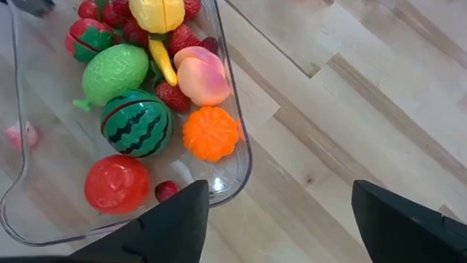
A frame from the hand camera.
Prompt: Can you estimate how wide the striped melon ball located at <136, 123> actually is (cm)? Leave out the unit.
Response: 5.8

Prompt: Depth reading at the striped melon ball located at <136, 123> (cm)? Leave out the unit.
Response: 24.1

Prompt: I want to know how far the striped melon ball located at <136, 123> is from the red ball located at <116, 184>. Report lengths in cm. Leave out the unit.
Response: 5.6

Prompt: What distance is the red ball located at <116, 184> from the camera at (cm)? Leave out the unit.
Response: 24.8

